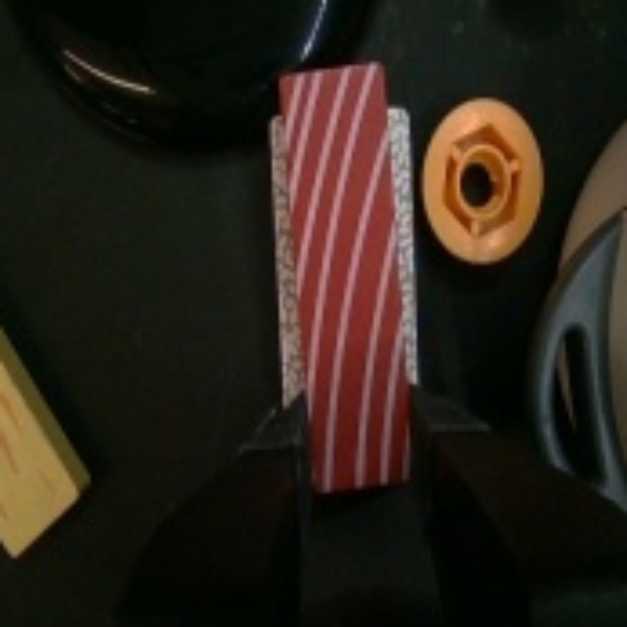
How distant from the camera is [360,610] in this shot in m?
0.202

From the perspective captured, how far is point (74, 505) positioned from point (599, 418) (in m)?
0.174

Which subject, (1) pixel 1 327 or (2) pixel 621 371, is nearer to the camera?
(2) pixel 621 371

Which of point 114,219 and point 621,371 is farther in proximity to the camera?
point 114,219

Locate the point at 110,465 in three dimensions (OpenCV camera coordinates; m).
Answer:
(-0.073, 0.041, 0.204)

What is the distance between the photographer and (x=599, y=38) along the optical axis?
0.199 metres

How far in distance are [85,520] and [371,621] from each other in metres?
0.107

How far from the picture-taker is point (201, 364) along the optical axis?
0.668 feet

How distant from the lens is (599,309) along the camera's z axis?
0.125 m

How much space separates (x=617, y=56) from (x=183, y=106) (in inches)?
5.94

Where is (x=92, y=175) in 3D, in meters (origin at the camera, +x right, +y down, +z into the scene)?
(-0.078, -0.036, 0.204)

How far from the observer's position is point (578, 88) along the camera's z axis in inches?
7.83

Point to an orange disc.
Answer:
(480, 175)

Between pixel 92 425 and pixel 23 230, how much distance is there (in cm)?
5.7

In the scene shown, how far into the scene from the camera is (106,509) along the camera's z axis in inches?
8.02

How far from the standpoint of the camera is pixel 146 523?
0.204 m

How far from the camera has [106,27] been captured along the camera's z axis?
189 millimetres
